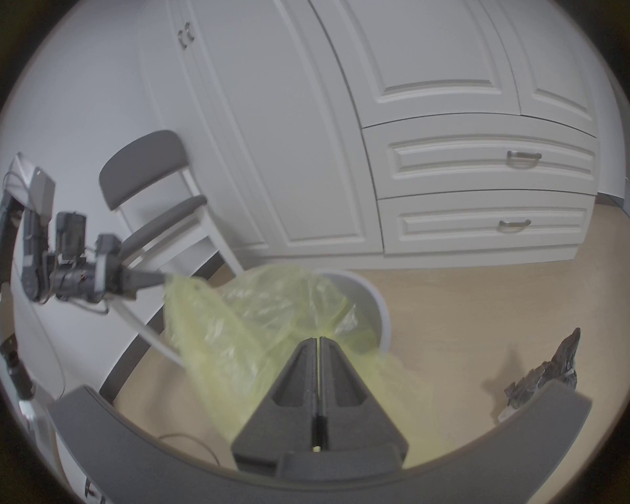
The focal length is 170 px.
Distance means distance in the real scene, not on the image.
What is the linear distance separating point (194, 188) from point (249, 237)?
0.317 metres

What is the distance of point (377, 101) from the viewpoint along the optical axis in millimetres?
278

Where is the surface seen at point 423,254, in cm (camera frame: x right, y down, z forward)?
(33.8, 0.5, 47.3)

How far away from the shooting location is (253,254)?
0.787 metres

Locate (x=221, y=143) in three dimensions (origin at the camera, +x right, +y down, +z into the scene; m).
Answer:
(-0.314, -0.368, 0.463)

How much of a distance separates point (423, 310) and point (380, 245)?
0.227 meters

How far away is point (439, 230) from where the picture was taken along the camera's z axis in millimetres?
404

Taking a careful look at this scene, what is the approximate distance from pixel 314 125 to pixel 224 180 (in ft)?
1.289

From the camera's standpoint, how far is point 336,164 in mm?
404

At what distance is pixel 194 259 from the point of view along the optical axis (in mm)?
877

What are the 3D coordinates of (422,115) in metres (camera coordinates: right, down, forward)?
(0.230, -0.293, 0.260)

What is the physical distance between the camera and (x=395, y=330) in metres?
0.386

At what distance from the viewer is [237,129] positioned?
1.367 feet

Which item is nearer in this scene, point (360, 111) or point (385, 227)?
point (360, 111)

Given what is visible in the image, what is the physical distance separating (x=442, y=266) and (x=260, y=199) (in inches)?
25.84

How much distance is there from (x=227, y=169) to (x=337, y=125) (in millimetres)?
406

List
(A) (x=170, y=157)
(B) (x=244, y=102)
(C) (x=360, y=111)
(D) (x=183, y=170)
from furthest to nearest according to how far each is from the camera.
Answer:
(D) (x=183, y=170) → (A) (x=170, y=157) → (B) (x=244, y=102) → (C) (x=360, y=111)

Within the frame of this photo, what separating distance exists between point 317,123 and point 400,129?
0.194 m

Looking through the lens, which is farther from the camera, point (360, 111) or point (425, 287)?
point (425, 287)

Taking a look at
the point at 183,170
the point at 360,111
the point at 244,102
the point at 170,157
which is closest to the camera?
the point at 360,111

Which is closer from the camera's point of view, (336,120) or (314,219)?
(336,120)

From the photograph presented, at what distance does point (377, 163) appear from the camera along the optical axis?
366 mm

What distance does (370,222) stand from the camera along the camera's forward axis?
476mm
